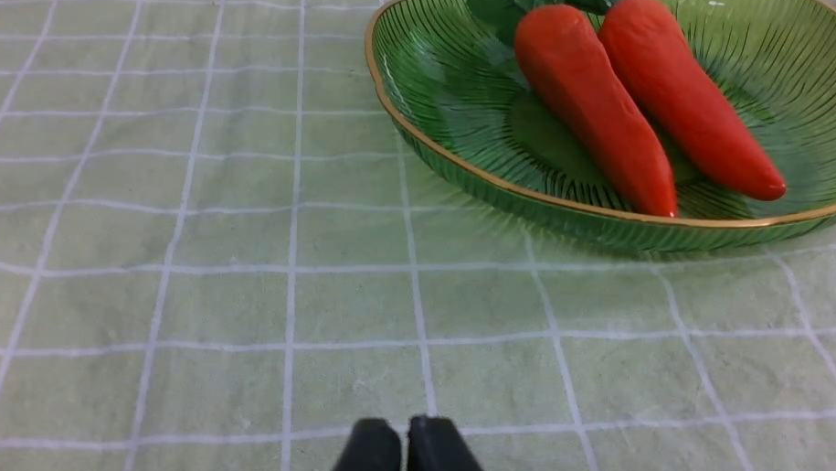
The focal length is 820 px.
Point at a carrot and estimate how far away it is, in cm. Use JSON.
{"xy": [561, 57], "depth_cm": 39.1}
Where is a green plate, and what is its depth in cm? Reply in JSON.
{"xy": [833, 102], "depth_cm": 39.8}
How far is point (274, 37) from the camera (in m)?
0.468
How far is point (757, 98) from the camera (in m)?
0.421
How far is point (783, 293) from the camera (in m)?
0.322
